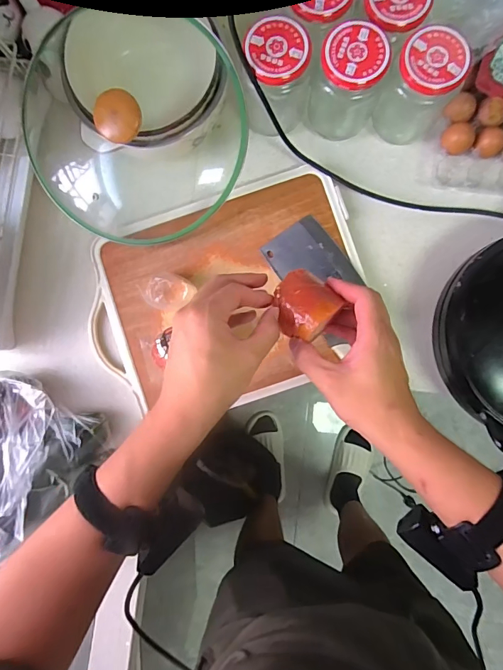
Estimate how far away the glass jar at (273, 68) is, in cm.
55.7
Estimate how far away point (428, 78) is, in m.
0.520
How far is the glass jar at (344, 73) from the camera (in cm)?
54.9
